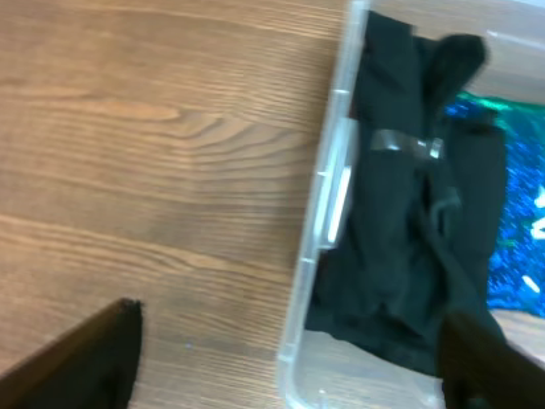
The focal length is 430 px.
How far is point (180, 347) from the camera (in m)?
0.374
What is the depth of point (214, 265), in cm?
38.1
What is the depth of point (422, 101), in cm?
29.6
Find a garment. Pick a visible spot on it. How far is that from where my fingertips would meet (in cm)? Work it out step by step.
Where the fingertips would meet: pixel (282, 324), depth ≈ 9.5 cm
Garment: pixel (405, 269), depth ≈ 26.8 cm
Ahead = object depth - fingertip depth = 26.8 - 9.5 = 17.3 cm
Right of the fingertips ≈ 7.5 cm
Down from the fingertips ≈ 2.7 cm
Distance = sqrt(ahead^2 + right^2 + down^2) = sqrt(17.3^2 + 7.5^2 + 2.7^2) = 19.0 cm
